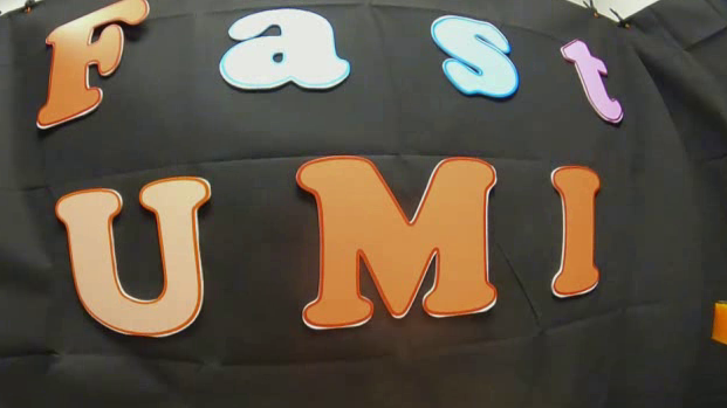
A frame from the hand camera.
Estimate the distance from the camera to pixel (242, 357). Answer: 25.8 inches
Tell me the distance between the camera and pixel (341, 223). Answer: 28.5 inches
Pixel (536, 54) is how far from the camera? Answer: 36.3 inches
